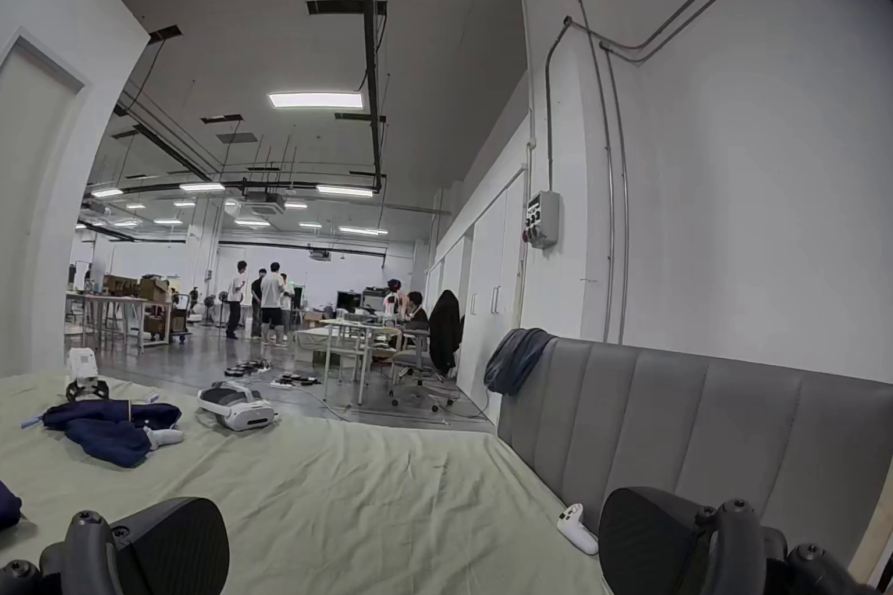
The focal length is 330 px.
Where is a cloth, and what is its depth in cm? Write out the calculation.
Position in the image: (515, 356)
Edge pixels: (493, 391), (534, 328)
Apparent size = √((534 − 493)² + (391 − 328)²) = 75 px
Physical size ≈ 23.8 cm
Depth = focal length × physical size ÷ apparent size = 330 × 23.8 ÷ 75 = 104.7 cm
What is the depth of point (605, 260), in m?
1.748
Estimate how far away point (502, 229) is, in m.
3.311
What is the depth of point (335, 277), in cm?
623.6
